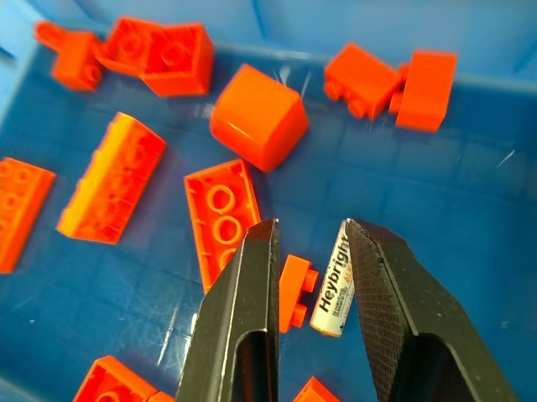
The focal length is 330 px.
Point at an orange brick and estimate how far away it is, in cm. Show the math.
Pixel: (258, 119)
Edges: (223, 92), (295, 143)
Span in the image = √((295 − 223)² + (143 − 92)²) = 88 px
Actual span ≈ 4.2 cm
Depth = focal length × actual span / span in the image = 330 × 4.2 / 88 = 15.8 cm
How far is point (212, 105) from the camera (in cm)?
18.3
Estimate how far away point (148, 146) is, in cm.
17.6
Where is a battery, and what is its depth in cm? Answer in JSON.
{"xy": [331, 311], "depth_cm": 14.1}
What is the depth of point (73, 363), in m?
0.171
